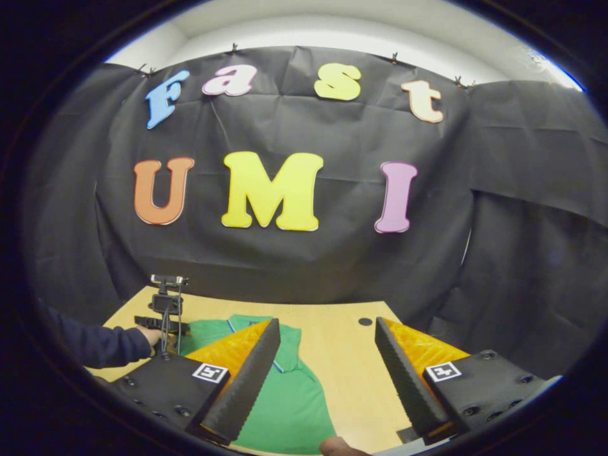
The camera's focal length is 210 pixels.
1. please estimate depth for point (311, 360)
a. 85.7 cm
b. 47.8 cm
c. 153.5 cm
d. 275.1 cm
b
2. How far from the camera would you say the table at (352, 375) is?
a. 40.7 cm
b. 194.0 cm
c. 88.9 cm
a
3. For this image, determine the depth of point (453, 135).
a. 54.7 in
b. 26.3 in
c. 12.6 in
b
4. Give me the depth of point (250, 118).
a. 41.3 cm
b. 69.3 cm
b
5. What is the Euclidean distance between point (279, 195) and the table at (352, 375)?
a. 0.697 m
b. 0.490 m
a
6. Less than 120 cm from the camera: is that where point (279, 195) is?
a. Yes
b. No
a
